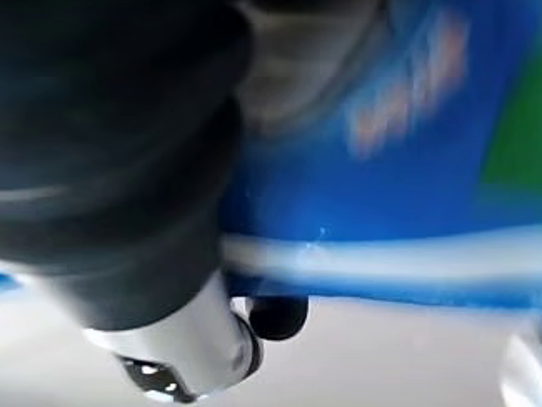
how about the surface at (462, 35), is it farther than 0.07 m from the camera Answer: yes
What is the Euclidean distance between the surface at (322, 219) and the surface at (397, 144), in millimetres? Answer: around 19 mm
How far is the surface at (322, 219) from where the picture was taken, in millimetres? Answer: around 102 mm
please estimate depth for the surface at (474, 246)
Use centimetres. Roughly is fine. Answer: around 10 cm
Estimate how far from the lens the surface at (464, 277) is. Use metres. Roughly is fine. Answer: around 0.10 m
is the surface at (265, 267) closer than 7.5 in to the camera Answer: yes
